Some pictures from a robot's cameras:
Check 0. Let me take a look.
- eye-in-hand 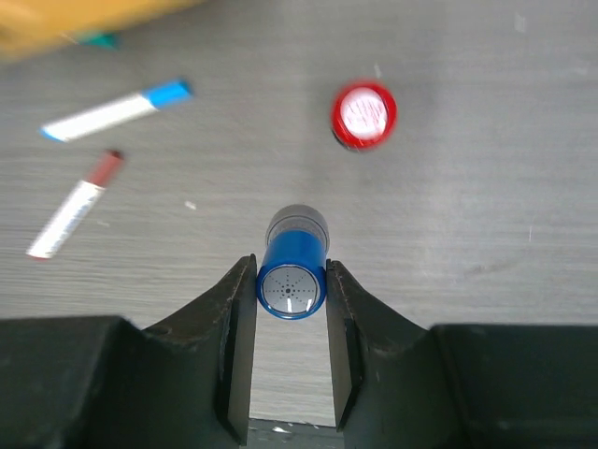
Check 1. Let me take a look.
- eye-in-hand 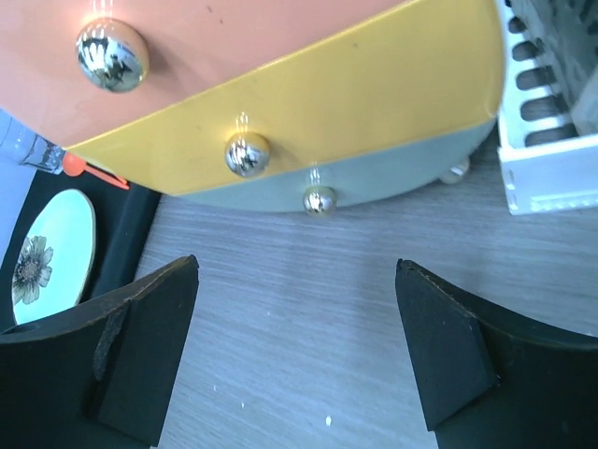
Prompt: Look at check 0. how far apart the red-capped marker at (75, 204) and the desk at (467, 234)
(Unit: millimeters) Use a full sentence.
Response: The Euclidean distance from the red-capped marker at (75, 204) to the desk at (467, 234) measures 311 mm.

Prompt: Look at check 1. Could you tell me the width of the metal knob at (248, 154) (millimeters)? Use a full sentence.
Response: For the metal knob at (248, 154), the width is 21 mm.

